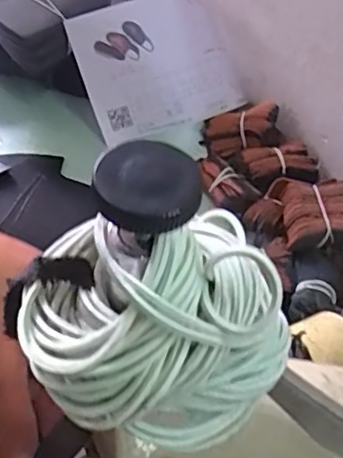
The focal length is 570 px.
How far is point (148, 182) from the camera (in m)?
0.119
